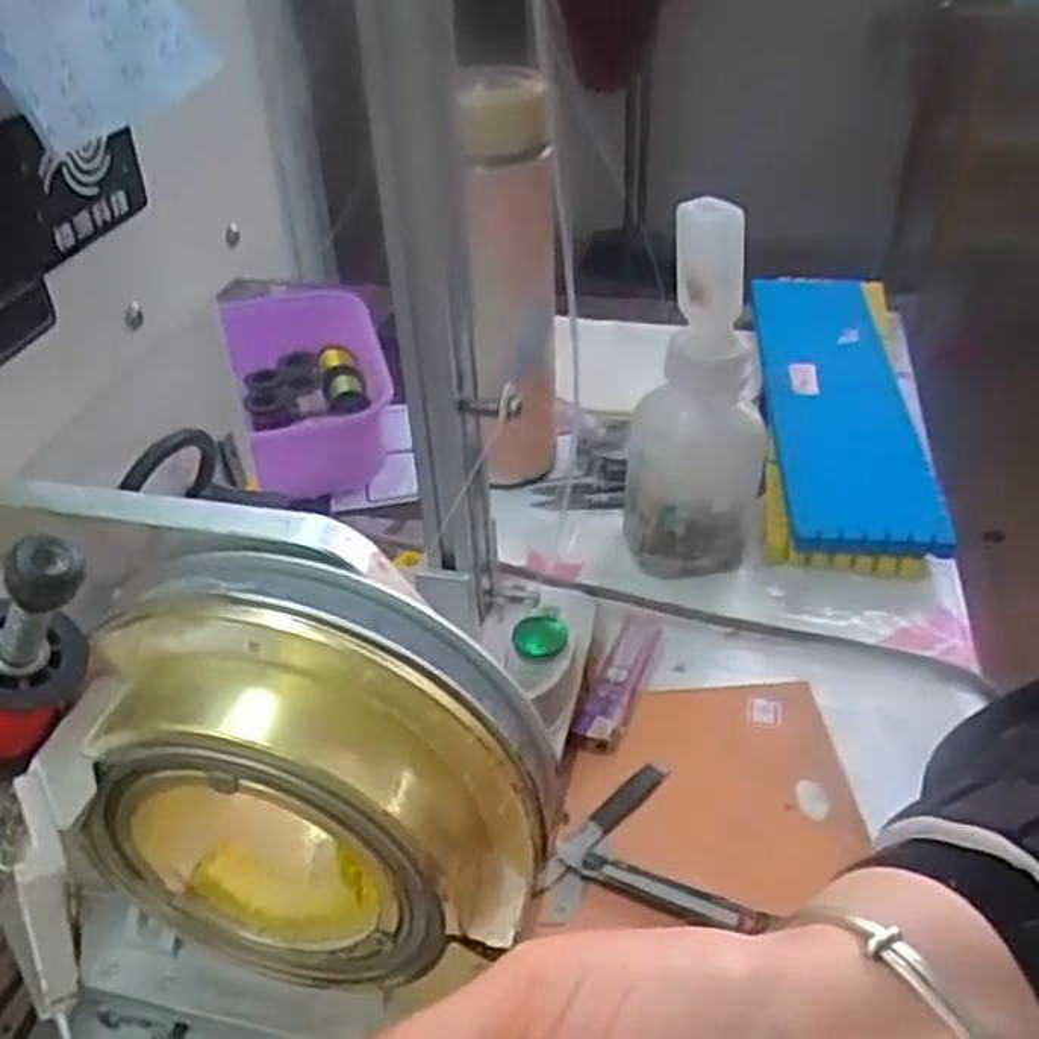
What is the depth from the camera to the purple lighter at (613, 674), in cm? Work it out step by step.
Opposite edges: (643, 614), (590, 746)
True size across the line of sight ≈ 6.5 cm
Size in the image = √((643 − 590)² + (746 − 614)²) = 142 px
Focal length ≈ 990 px
Depth = focal length × true size ÷ size in the image = 990 × 6.5 ÷ 142 = 45.3 cm
